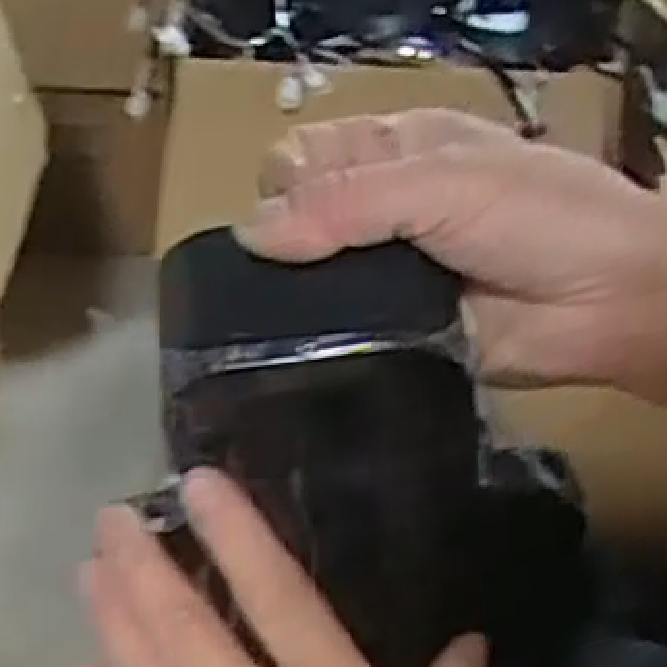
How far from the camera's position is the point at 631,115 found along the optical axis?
1.346 m

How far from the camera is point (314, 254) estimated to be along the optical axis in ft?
1.268

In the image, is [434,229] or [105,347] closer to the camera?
[434,229]

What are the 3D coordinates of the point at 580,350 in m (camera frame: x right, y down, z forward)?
(0.075, 0.005, 0.396)

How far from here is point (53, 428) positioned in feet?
5.332

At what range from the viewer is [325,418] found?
1.331ft

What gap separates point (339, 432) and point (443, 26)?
98.0 centimetres

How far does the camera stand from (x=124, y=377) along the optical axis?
5.507 feet

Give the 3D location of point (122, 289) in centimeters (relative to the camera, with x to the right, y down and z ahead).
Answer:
(-35.6, -7.5, 212.6)

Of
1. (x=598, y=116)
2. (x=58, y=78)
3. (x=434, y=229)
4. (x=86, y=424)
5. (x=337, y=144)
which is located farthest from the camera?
(x=58, y=78)

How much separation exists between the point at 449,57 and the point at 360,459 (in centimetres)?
97.4

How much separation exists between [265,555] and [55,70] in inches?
64.84

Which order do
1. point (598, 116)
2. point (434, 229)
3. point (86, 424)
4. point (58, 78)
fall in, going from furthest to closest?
1. point (58, 78)
2. point (86, 424)
3. point (598, 116)
4. point (434, 229)

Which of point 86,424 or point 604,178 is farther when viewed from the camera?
point 86,424

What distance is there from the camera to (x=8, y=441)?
1.599m

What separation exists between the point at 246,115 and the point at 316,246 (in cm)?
90.5

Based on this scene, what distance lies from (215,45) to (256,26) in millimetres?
52

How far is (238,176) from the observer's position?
4.161ft

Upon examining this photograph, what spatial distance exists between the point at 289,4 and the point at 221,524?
3.520ft

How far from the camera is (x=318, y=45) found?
132.8 centimetres

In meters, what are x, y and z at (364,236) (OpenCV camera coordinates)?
(0.009, -0.029, 0.384)

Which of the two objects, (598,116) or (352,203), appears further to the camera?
(598,116)

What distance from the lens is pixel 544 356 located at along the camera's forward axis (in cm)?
39.7
